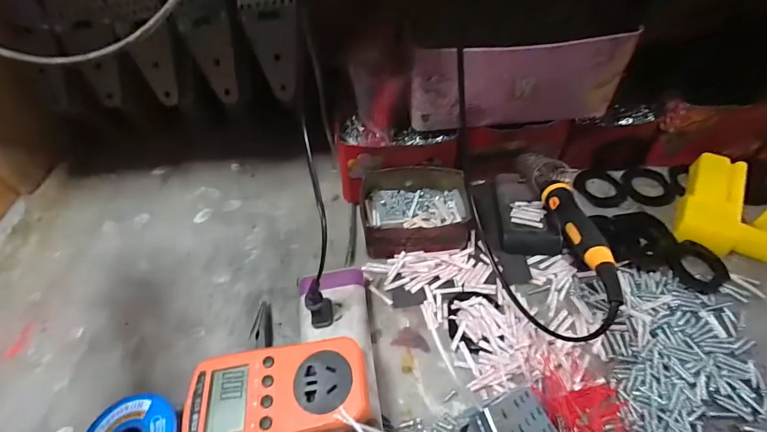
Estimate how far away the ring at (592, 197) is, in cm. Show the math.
Endpoints: (580, 171), (619, 205)
True span ≈ 6.1 cm
Span in pixels = √((619 − 580)² + (205 − 171)²) = 52 px
Focal length ≈ 370 px
Depth = focal length × true span ÷ span in pixels = 370 × 6.1 ÷ 52 = 43.4 cm
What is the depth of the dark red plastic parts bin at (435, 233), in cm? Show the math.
Endpoints: (360, 213), (471, 214)
True span ≈ 12.0 cm
Span in pixels = √((471 − 360)² + (214 − 213)²) = 111 px
Depth = focal length × true span ÷ span in pixels = 370 × 12.0 ÷ 111 = 40.0 cm
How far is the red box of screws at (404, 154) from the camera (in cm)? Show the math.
Endpoints: (336, 155), (457, 155)
True span ≈ 14.1 cm
Span in pixels = 457 − 336 = 121 px
Depth = focal length × true span ÷ span in pixels = 370 × 14.1 ÷ 121 = 43.1 cm
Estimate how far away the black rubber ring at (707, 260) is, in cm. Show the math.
Endpoints: (673, 248), (724, 283)
True span ≈ 6.1 cm
Span in pixels = √((724 − 673)² + (283 − 248)²) = 62 px
Depth = focal length × true span ÷ span in pixels = 370 × 6.1 ÷ 62 = 36.4 cm
